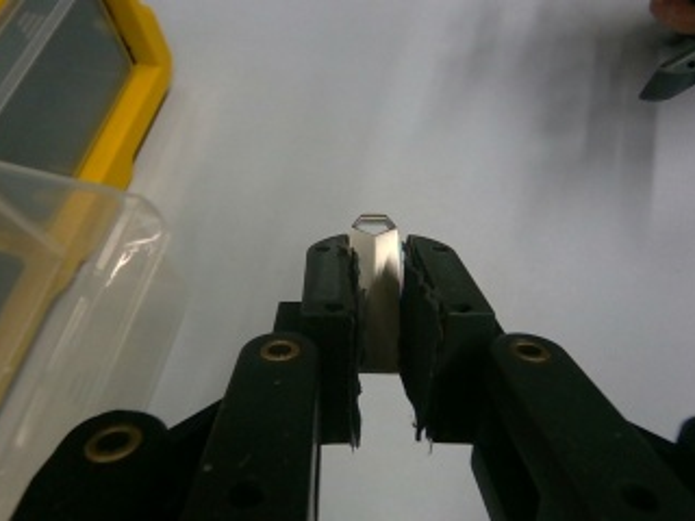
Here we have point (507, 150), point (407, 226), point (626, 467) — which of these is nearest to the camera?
point (626, 467)

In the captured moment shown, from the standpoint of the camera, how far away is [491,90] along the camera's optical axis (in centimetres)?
29.6

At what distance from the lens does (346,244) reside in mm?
101

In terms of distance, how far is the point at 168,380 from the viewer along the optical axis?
0.22 m

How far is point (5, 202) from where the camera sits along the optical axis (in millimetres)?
175

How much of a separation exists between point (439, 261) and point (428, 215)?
0.17 m

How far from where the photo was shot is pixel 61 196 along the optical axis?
0.513ft

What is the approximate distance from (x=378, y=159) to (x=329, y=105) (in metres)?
0.05

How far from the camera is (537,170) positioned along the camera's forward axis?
273 mm

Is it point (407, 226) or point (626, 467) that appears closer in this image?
point (626, 467)

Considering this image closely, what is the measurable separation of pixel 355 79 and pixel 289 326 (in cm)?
25.0

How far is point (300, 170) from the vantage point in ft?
0.89

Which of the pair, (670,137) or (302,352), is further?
(670,137)

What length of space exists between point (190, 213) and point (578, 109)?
0.787ft

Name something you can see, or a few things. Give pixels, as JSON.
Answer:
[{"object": "clear drawer", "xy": [3, 326]}]

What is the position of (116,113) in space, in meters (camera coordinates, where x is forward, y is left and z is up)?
(0.256, 0.128, 0.081)

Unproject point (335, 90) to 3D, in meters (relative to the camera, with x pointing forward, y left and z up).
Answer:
(0.296, 0.008, 0.107)

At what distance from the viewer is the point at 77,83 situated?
224 mm
